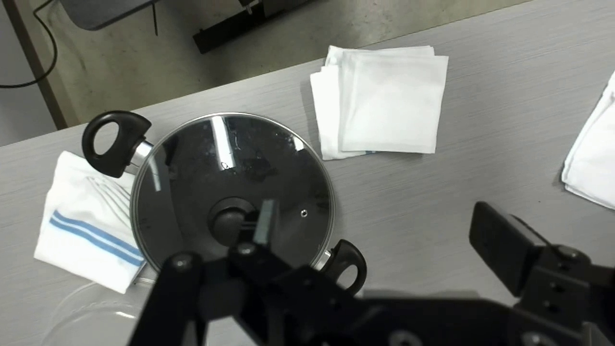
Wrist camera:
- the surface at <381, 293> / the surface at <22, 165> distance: 22.5 in
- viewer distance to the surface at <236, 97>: 19.6 in
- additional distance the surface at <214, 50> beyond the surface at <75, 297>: 30.5 in
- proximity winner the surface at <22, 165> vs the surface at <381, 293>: the surface at <22, 165>
